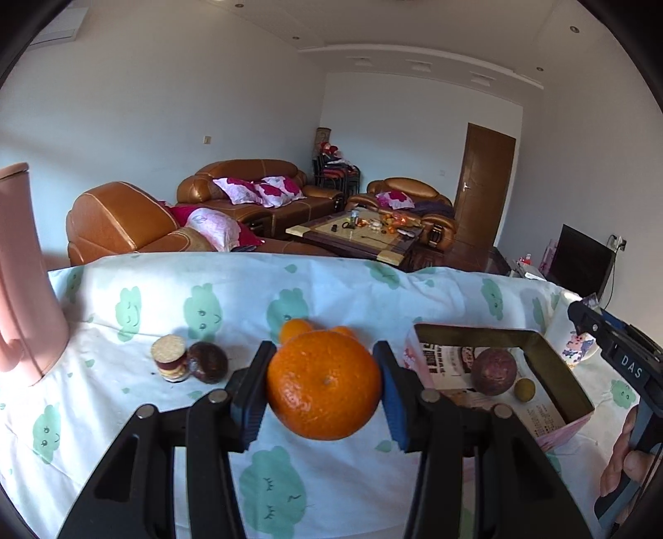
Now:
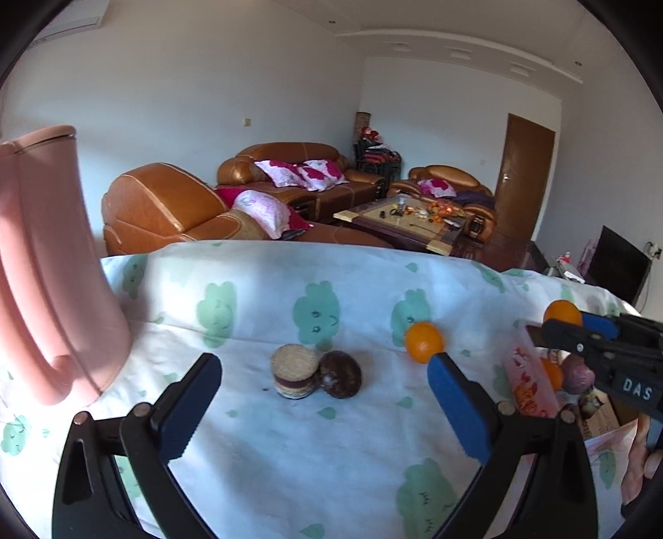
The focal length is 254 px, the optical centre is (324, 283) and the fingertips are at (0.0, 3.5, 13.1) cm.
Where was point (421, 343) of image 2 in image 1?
[287, 338]
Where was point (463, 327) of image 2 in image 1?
[348, 323]
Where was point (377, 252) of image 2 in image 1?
[260, 256]
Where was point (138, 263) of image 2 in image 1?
[76, 273]
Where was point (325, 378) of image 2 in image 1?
[191, 363]
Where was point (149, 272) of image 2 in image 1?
[84, 281]
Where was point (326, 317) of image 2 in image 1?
[210, 315]
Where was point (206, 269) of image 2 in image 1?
[123, 277]
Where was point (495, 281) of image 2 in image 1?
[387, 278]
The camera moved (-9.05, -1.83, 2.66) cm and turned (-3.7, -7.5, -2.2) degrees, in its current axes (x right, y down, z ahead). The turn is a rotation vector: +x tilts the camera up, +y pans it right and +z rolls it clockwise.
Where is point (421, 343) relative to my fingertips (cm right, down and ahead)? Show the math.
Match in image 1: (287, 338)
Lens distortion: too large to triangulate
Estimated depth ≈ 21.2 cm
Right of the camera ≈ 8.7 cm
Down from the camera ≈ 5.4 cm
Offset = (right, down, depth) − fingertips = (8.7, 5.4, 21.2) − (0.0, 3.5, 13.1) = (8.7, 1.9, 8.1) cm
If I closed now, would that point be between the fingertips? no
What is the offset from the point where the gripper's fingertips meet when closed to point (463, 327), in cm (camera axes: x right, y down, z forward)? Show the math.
Match in image 1: (348, 323)
Lens distortion: too large to triangulate
Estimated depth ≈ 24.2 cm
Right of the camera ≈ 15.1 cm
Down from the camera ≈ 4.7 cm
Offset = (right, down, depth) − fingertips = (15.1, 4.7, 24.2) − (0.0, 3.5, 13.1) = (15.1, 1.2, 11.1) cm
If I closed now, would that point be between the fingertips? no
